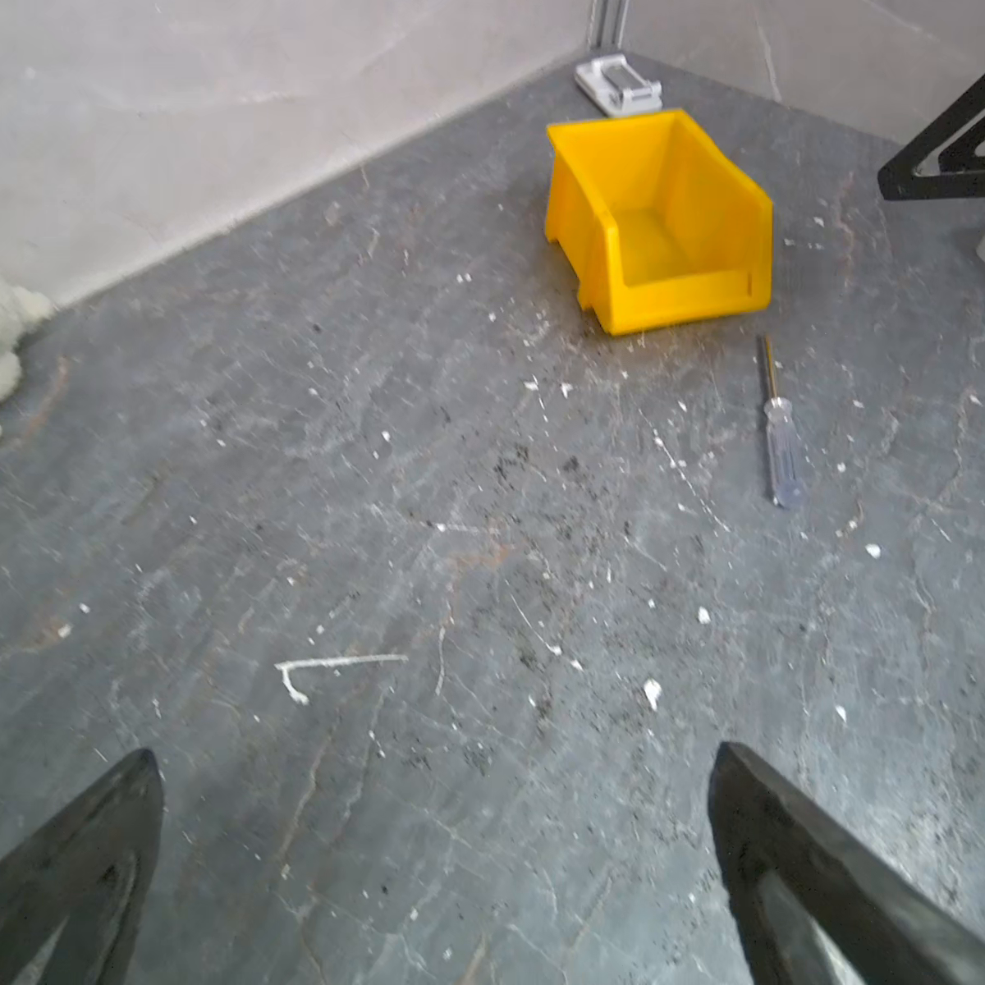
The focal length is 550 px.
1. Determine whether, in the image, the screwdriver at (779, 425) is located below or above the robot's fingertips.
above
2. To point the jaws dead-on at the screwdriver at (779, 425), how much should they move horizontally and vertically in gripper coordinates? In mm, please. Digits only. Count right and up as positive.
+235, -51
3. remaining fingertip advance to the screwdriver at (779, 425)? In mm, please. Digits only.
288
